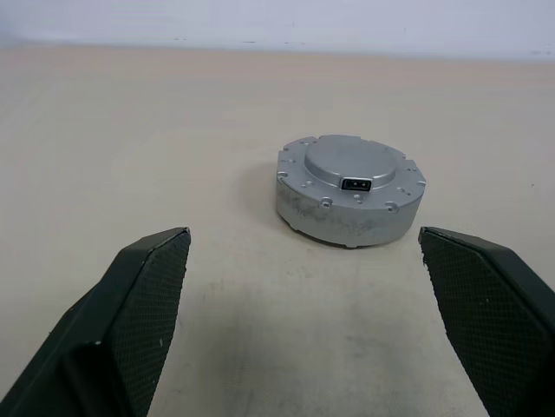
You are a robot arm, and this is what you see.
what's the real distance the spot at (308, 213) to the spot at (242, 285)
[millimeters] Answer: around 49 mm
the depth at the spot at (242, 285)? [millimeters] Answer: around 164 mm
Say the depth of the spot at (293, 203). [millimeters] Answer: around 179 mm
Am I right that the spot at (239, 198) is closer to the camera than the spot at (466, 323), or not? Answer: no
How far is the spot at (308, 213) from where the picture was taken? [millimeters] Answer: around 176 mm
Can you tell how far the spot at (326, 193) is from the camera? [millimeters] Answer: around 172 mm
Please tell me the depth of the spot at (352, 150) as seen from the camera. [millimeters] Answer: around 195 mm
